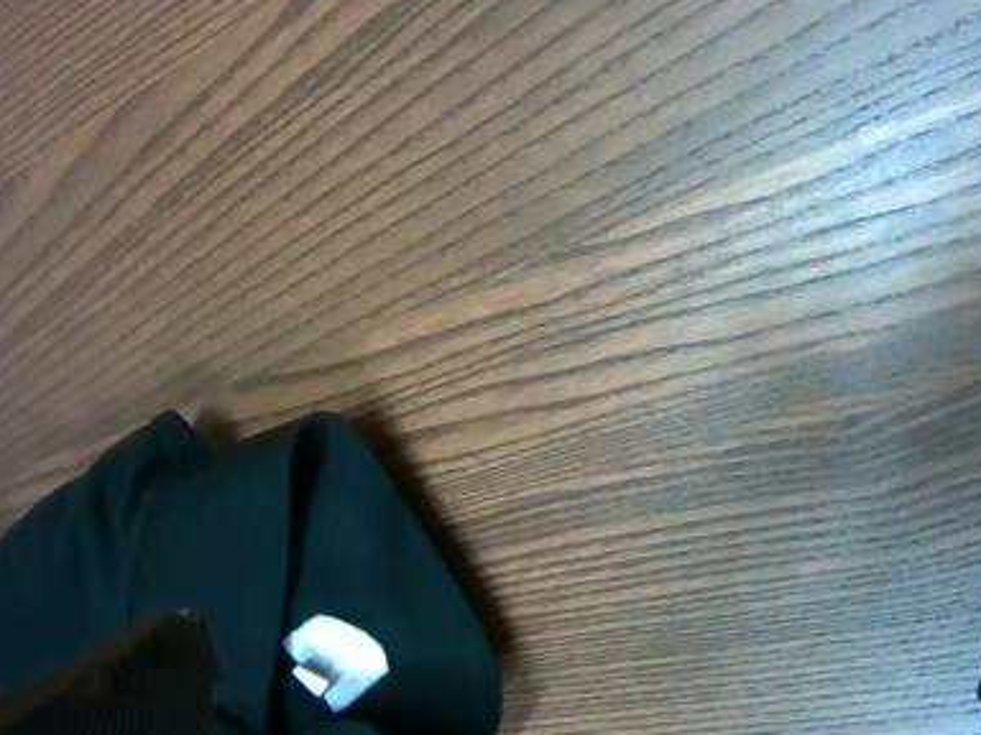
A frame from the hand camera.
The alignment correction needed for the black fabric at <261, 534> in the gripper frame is 11.3cm to the left and 9.9cm down.
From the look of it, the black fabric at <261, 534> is 27.4cm from the camera.
